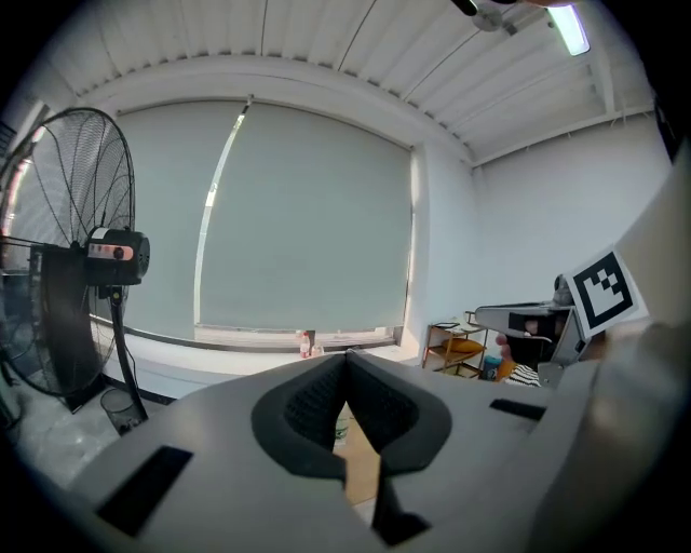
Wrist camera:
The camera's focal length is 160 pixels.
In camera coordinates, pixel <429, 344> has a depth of 148 cm.
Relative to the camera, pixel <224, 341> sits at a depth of 117 cm.
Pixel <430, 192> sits 155 cm from the camera.
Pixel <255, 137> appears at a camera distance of 111 cm.
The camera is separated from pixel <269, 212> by 119 cm.
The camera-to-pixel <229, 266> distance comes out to 109 cm.
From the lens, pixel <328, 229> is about 137 cm away.
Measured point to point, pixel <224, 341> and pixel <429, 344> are 193 cm apart.
